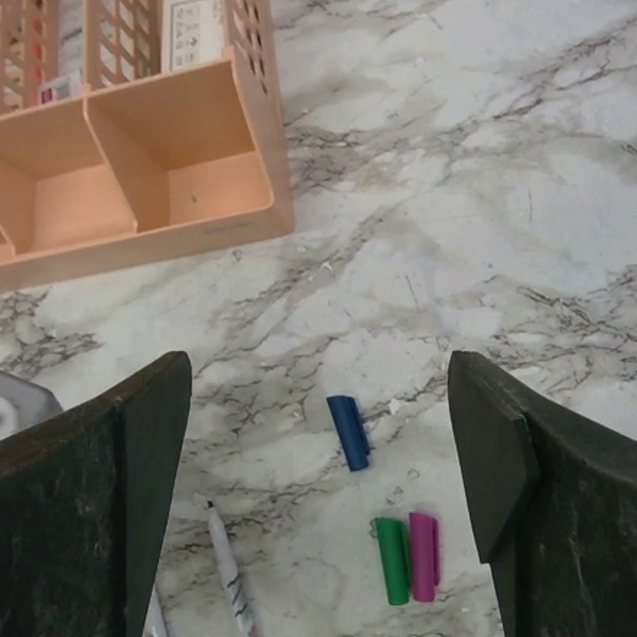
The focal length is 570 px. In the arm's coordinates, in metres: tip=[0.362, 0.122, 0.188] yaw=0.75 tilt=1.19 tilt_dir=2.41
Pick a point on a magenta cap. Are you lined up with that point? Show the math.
Magenta cap: at (423, 555)
Where the gripper would land, going straight down: (399, 415)
Error right in the picture ≈ 0.010 m
Error up in the picture ≈ -0.070 m
Picture right, in the arm's axes = (cos(yaw), sin(yaw)) = (cos(0.75), sin(0.75)) = (0.732, 0.682)
Picture up, in the arm's axes = (-sin(yaw), cos(yaw)) = (-0.682, 0.732)
Move = error right · picture right + error up · picture up = 0.010 · (0.732, 0.682) + (-0.070) · (-0.682, 0.732) = (0.055, -0.044) m
New position = tip + move = (0.362, 0.122) + (0.055, -0.044) = (0.417, 0.078) m
Distance to move = √(0.055² + (-0.044)²) = 0.070 m
Lined up (within 0.02 m)? 0.070 ≥ 0.02, so no
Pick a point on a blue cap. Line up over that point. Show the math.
Blue cap: at (347, 432)
Where the gripper would land, going straight down: (399, 415)
Error right in the picture ≈ -0.027 m
Error up in the picture ≈ -0.009 m
Picture right, in the arm's axes = (cos(yaw), sin(yaw)) = (cos(0.75), sin(0.75)) = (0.732, 0.682)
Picture up, in the arm's axes = (-sin(yaw), cos(yaw)) = (-0.682, 0.732)
Move = error right · picture right + error up · picture up = -0.027 · (0.732, 0.682) + (-0.009) · (-0.682, 0.732) = (-0.014, -0.025) m
New position = tip + move = (0.362, 0.122) + (-0.014, -0.025) = (0.348, 0.097) m
Distance to move = √((-0.014)² + (-0.025)²) = 0.029 m
Lined up already (within 0.02 m)? 0.029 ≥ 0.02, so no
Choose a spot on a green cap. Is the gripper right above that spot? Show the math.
Green cap: at (392, 561)
Where the gripper would land, going straight down: (399, 415)
Error right in the picture ≈ -0.006 m
Error up in the picture ≈ -0.072 m
Picture right, in the arm's axes = (cos(yaw), sin(yaw)) = (cos(0.75), sin(0.75)) = (0.732, 0.682)
Picture up, in the arm's axes = (-sin(yaw), cos(yaw)) = (-0.682, 0.732)
Move = error right · picture right + error up · picture up = -0.006 · (0.732, 0.682) + (-0.072) · (-0.682, 0.732) = (0.045, -0.057) m
New position = tip + move = (0.362, 0.122) + (0.045, -0.057) = (0.407, 0.065) m
Distance to move = √(0.045² + (-0.057)²) = 0.073 m
Lined up (within 0.02 m)? 0.073 ≥ 0.02, so no
